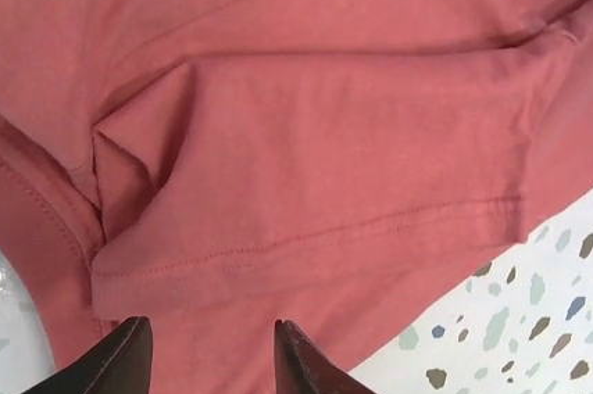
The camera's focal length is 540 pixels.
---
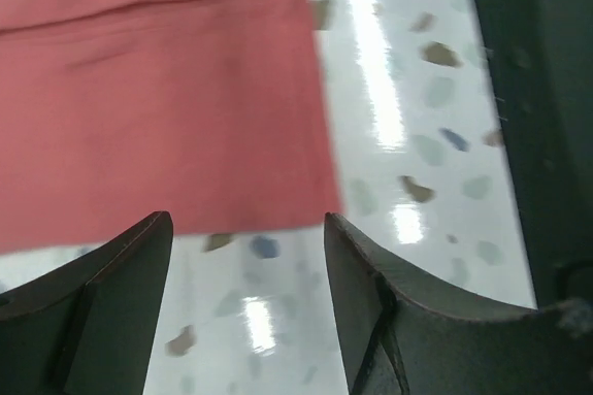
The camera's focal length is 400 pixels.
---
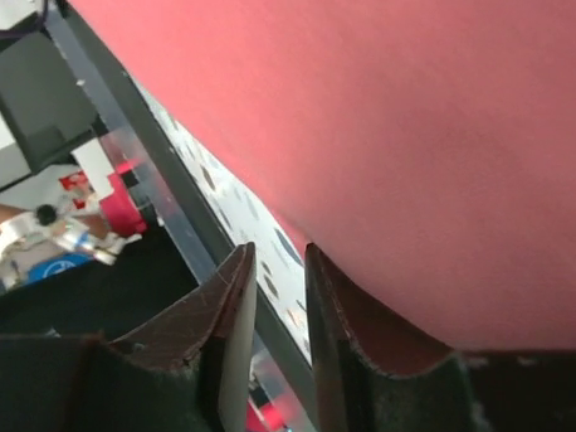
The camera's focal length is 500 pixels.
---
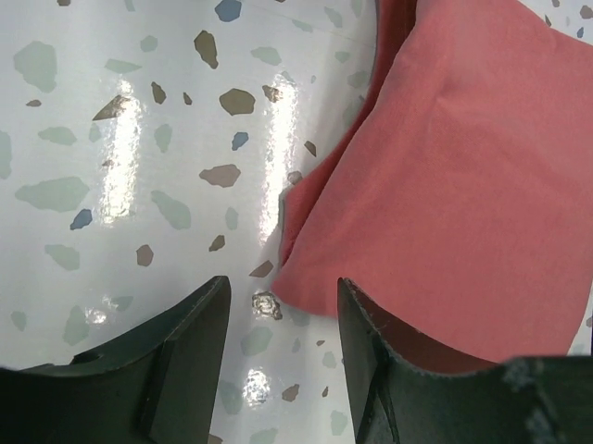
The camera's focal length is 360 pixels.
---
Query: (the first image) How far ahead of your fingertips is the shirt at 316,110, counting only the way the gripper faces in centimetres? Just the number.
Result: 8.8
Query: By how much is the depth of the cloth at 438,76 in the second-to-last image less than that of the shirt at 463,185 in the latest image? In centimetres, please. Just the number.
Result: 14.4
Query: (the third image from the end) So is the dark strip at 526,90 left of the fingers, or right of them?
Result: right
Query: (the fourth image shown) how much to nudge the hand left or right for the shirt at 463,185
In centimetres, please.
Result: 10.4 right
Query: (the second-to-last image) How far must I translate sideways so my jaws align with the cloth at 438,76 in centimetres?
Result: 2.3 right
